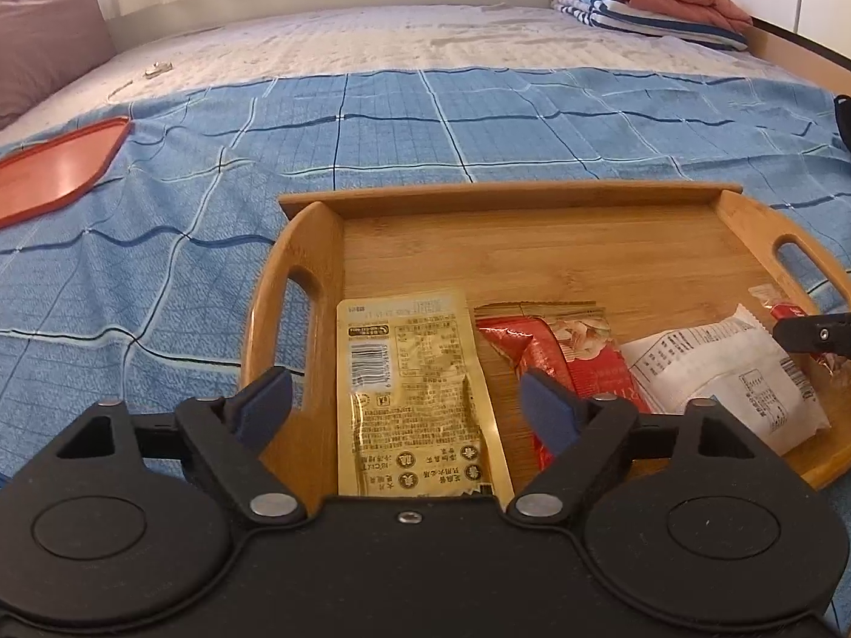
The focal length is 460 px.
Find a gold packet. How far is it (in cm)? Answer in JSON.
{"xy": [412, 386], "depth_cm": 18.7}
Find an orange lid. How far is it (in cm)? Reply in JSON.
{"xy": [30, 179], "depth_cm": 41.5}
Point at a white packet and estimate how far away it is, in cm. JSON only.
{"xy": [721, 373], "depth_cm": 15.2}
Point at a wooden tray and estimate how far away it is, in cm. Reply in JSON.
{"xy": [533, 246], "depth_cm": 27.3}
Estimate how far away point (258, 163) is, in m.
0.380
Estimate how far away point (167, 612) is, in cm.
3.5
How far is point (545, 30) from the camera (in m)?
0.948
